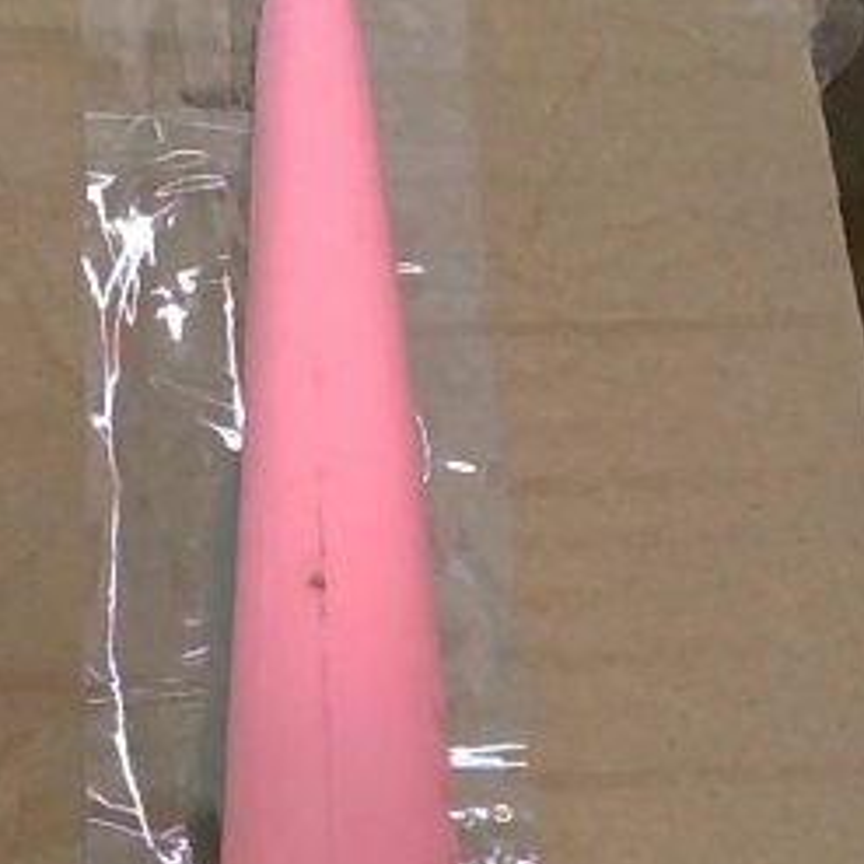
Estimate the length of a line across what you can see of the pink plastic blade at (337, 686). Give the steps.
Actual size ≈ 1.3 cm
Endpoints: (234, 685), (444, 688)
Size in pixels = sqrt((444 - 234)^2 + (688 - 685)^2) = 210 px
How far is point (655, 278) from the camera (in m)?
0.158
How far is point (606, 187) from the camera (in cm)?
16.1
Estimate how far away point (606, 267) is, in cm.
15.8
